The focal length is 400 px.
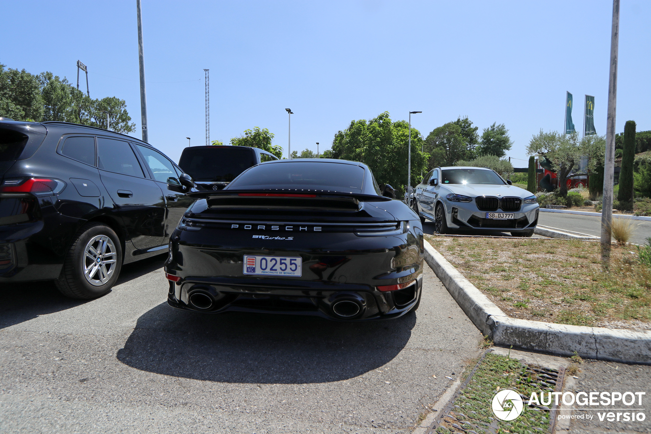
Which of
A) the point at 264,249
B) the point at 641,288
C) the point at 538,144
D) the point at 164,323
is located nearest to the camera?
the point at 264,249

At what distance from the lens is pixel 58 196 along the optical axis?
3.56 meters

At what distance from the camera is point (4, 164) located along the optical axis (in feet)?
11.0

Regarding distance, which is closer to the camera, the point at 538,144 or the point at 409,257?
the point at 409,257

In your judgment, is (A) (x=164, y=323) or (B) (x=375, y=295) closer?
(B) (x=375, y=295)

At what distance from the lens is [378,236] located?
9.11ft

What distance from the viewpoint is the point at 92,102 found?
204ft

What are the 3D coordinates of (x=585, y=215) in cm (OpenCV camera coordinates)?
(1267, -9, 1945)

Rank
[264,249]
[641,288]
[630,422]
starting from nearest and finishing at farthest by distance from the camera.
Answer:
[630,422], [264,249], [641,288]

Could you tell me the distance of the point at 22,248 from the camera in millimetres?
3316

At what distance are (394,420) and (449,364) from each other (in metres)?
0.80

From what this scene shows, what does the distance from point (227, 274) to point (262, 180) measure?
3.73ft

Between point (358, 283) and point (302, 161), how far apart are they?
1899mm

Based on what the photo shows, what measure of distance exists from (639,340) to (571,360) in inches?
18.8

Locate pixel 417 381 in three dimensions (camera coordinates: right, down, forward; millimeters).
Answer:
(564, 1004, 2432)

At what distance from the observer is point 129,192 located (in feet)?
15.0

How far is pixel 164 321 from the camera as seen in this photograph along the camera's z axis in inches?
133

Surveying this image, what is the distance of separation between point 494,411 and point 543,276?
115 inches

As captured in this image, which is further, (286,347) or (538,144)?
(538,144)

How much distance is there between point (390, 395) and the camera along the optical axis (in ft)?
7.43

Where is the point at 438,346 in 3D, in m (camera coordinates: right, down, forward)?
(0.85, 0.97, 2.98)

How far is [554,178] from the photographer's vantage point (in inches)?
1699

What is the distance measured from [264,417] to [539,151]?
122ft
